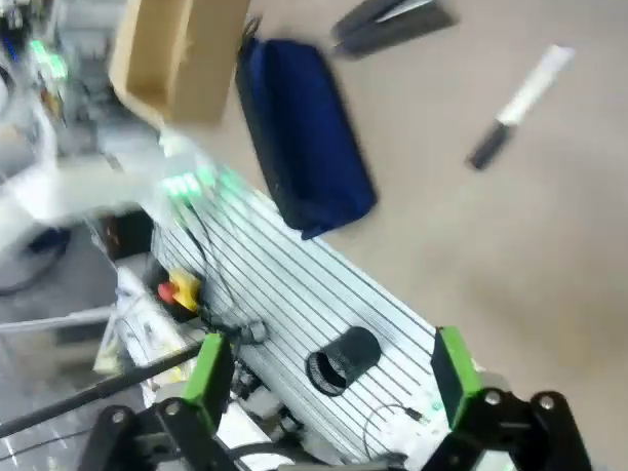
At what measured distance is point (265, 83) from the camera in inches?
12.90

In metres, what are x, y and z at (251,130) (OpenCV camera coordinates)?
(-0.059, -0.100, 0.340)

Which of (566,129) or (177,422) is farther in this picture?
(566,129)

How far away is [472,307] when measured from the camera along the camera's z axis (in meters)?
0.321

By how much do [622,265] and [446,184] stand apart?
17.2cm

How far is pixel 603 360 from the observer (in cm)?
24.1

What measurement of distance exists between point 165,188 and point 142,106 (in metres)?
0.280

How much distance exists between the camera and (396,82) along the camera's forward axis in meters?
0.324

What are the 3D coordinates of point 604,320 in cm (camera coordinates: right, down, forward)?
(24.5, 7.0, 23.8)

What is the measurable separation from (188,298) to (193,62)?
60.9 centimetres

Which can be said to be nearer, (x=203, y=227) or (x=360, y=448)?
(x=360, y=448)

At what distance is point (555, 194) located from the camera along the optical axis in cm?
25.3

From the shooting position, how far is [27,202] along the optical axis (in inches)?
21.04

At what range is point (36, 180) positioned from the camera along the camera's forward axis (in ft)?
1.787

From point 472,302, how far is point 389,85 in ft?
0.717

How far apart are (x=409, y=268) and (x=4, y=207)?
689mm

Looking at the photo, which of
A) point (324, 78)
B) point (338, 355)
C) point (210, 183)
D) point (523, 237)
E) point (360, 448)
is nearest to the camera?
point (523, 237)

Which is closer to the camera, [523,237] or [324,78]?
[523,237]

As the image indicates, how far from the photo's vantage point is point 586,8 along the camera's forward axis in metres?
0.194

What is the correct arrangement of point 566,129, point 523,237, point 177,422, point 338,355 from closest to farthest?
point 177,422
point 566,129
point 523,237
point 338,355

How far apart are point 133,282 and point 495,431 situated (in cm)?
104.7

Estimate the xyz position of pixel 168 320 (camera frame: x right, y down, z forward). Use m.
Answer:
(-0.371, 0.216, 0.881)

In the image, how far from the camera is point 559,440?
0.231 feet
